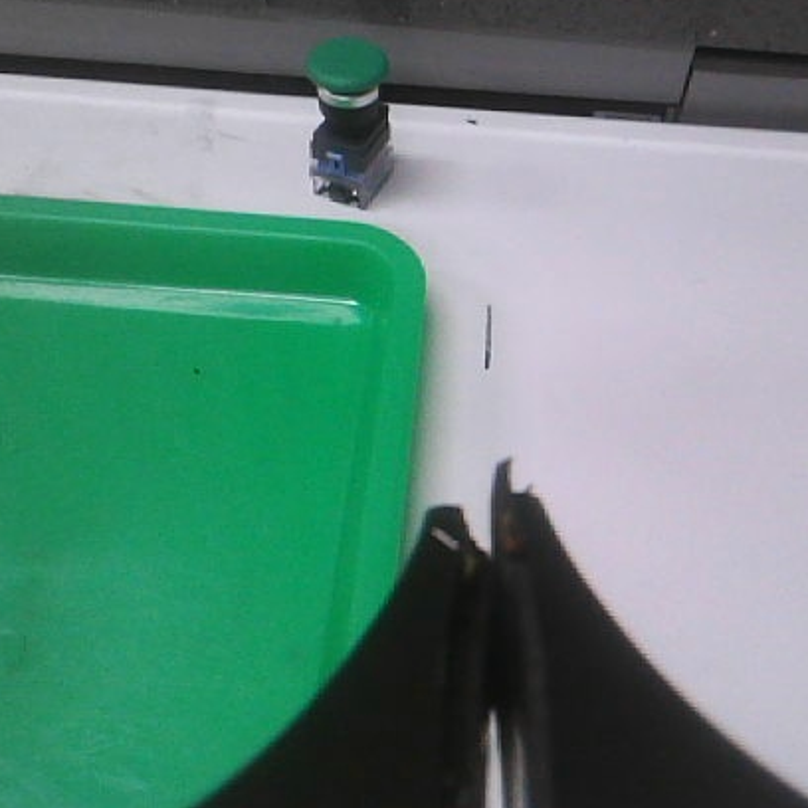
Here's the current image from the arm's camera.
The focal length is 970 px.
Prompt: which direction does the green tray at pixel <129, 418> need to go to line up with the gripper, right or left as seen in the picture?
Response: Right.

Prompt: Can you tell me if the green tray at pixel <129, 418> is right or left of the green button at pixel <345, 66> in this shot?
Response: Left.

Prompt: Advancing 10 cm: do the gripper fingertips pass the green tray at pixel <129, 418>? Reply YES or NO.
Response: NO.

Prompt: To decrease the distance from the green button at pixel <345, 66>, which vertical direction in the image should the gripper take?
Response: Up.

